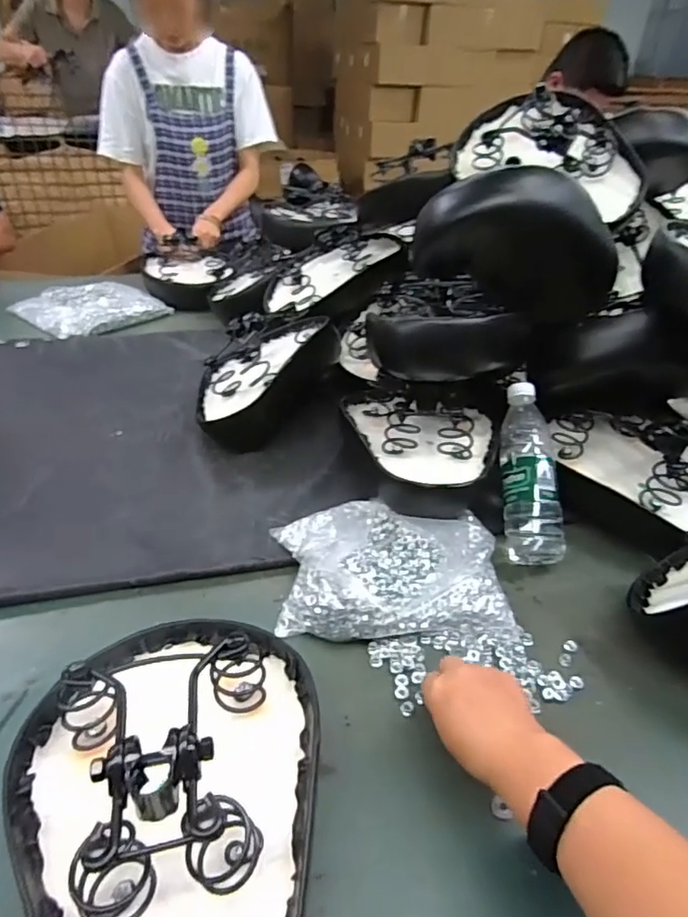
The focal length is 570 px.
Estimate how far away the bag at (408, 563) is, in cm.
63.5
